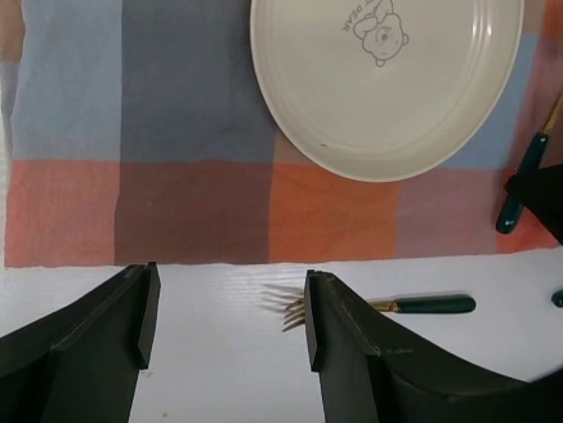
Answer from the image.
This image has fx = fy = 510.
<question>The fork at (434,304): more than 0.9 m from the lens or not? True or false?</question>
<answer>False.</answer>
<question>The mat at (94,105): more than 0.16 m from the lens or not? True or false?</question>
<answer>True.</answer>
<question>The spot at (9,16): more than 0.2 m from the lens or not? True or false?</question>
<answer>True.</answer>
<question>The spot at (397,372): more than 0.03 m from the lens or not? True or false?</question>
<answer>True.</answer>
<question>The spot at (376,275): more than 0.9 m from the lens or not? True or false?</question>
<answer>False.</answer>
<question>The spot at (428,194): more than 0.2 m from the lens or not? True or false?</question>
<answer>True.</answer>
